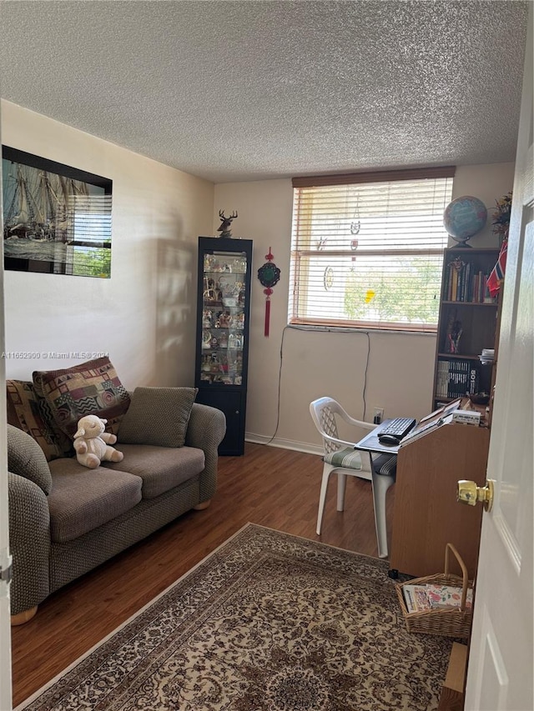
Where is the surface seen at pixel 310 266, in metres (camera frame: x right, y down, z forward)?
(0.40, -0.82, 4.74)

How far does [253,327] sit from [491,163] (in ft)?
7.98

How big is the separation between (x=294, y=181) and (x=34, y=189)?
7.41 feet

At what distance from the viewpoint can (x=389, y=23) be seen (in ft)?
6.65

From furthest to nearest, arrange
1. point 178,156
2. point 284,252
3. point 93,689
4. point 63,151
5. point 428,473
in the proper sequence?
point 284,252 → point 178,156 → point 63,151 → point 428,473 → point 93,689

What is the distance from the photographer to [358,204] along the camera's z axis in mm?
4488

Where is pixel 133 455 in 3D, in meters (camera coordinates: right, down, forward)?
(-0.79, 0.59, 3.07)

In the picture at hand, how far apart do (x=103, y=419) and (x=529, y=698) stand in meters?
2.92

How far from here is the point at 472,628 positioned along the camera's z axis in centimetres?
119

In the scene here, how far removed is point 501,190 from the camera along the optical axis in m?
3.90

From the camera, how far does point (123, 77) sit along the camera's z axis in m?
2.62

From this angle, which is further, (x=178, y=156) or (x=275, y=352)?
(x=275, y=352)

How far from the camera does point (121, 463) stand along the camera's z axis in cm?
297

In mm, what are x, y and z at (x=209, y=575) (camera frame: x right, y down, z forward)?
(-287, 1106, 2607)

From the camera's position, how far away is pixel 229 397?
4590 mm

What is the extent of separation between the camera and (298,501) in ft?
11.9

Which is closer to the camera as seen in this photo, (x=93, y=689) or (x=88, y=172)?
(x=93, y=689)

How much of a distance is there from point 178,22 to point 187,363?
324cm

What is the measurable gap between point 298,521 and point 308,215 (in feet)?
8.95

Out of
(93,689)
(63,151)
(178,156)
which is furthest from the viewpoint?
(178,156)

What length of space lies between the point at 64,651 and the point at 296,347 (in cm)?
321

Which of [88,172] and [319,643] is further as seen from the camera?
[88,172]

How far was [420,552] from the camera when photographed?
2.61 m
